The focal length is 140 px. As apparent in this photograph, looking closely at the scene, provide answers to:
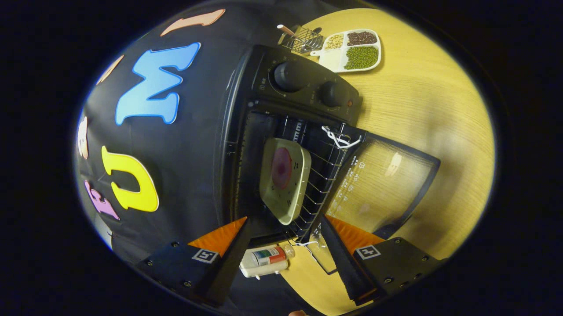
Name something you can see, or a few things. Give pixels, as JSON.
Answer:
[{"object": "black electric oven", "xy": [246, 131]}, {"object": "pale square tray", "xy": [286, 184]}, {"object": "wire rack", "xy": [321, 175]}]

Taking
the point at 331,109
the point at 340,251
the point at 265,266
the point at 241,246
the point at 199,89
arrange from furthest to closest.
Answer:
the point at 199,89 > the point at 265,266 > the point at 331,109 > the point at 241,246 > the point at 340,251

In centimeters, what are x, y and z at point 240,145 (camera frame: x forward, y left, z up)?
(13.9, 4.4, 1.7)

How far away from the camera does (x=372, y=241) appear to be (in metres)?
0.075

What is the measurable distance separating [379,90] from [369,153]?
12.2 centimetres

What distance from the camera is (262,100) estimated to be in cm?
13.0

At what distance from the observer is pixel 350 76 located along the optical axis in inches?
8.01

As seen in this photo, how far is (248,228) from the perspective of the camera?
13.1 cm

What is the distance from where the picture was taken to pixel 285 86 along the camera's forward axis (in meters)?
0.124

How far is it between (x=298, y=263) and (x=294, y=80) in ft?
1.622

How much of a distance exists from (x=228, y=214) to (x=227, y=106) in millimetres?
151

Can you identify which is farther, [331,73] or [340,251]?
[331,73]

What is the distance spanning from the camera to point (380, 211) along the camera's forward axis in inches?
6.22

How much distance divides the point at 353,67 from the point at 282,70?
175mm

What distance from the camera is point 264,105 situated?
13.4cm

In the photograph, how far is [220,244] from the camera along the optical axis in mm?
84

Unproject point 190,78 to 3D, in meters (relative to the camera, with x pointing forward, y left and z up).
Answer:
(0.377, 0.373, 0.376)

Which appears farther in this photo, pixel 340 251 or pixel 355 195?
pixel 355 195
